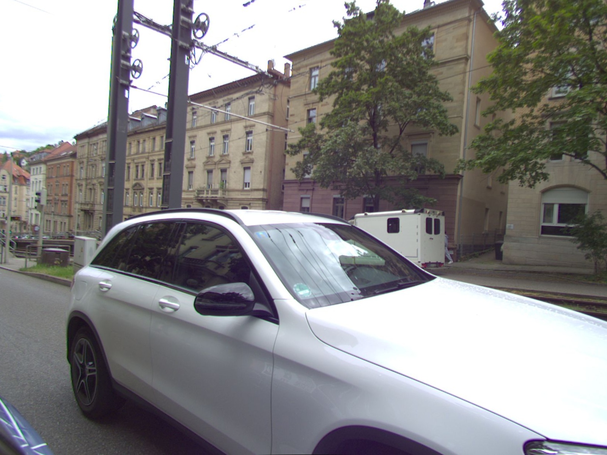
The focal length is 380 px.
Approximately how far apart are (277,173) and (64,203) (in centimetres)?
5437

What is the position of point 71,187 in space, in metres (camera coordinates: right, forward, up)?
(-41.79, 68.59, 6.91)

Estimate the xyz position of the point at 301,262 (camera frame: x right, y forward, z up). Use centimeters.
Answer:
(-2, 363, -33)

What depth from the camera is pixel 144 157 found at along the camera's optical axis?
49.3m

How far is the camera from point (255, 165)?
3464 centimetres

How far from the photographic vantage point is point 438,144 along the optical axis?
2323cm

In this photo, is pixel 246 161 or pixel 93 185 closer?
pixel 246 161

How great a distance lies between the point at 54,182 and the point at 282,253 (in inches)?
3403

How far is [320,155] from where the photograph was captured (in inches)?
920

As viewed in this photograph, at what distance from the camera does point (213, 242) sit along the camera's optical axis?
3377 millimetres

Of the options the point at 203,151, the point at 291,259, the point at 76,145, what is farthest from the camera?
the point at 76,145

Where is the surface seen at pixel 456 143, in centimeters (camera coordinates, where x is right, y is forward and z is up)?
(915, 2249, 485)

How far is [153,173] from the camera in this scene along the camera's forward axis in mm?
47545

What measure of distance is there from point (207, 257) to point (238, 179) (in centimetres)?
3322

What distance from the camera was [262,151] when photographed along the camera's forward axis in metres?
34.2

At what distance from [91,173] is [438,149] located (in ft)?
191

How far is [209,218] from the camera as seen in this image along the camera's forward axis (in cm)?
389

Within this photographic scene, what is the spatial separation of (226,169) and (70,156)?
52.7 metres

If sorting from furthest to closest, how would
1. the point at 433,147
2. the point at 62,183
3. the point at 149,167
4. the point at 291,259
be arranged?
the point at 62,183 > the point at 149,167 > the point at 433,147 > the point at 291,259

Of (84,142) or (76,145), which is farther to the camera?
(76,145)

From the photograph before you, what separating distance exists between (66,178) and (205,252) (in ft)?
259

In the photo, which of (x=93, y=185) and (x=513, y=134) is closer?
(x=513, y=134)

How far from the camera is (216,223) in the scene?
11.4ft
